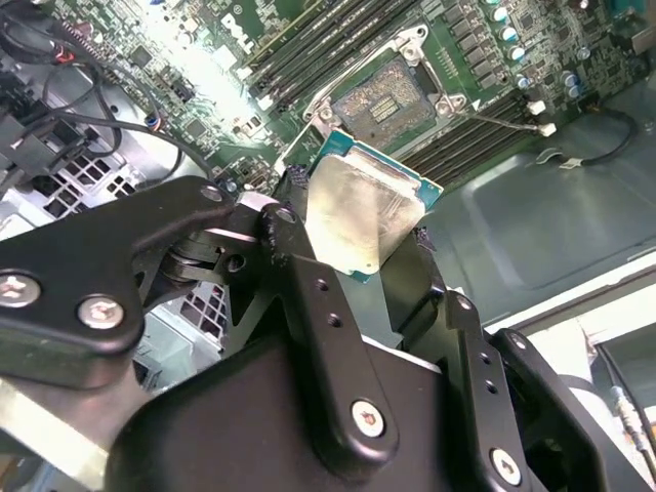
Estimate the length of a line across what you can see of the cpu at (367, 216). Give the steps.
Actual size ≈ 4.1 cm
Edge pixels: (308, 182), (404, 237)
Size in pixels = sqrt((404 - 308)^2 + (237 - 182)^2) = 111 px
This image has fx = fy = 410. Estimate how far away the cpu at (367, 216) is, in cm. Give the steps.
Depth = focal length * actual size / size in pixels = 410 * 4.1 / 111 = 15.1 cm
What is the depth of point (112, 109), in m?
0.313
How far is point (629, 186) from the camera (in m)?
0.233
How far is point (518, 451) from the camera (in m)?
0.071
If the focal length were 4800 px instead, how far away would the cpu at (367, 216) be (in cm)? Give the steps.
Depth = focal length * actual size / size in pixels = 4800 * 4.1 / 111 = 177.3 cm
